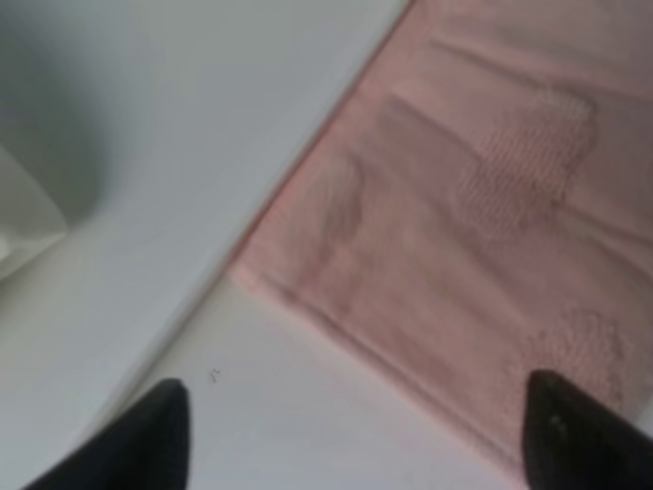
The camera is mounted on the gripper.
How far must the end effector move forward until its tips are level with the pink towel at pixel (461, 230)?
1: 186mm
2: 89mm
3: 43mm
2: 89mm
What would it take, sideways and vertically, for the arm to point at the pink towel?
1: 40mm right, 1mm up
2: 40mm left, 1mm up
1: 40mm right, 1mm up
